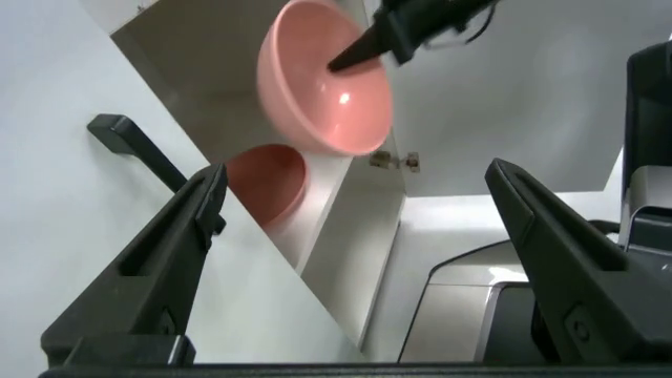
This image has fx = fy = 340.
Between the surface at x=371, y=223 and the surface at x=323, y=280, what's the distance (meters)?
0.167 m
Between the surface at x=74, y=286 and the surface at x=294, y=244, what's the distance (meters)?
0.271 m
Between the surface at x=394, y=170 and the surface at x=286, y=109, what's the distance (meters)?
0.482 m
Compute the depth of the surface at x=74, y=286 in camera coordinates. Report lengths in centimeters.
16.9 cm
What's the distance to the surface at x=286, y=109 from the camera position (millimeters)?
285 mm
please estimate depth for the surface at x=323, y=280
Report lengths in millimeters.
697 mm
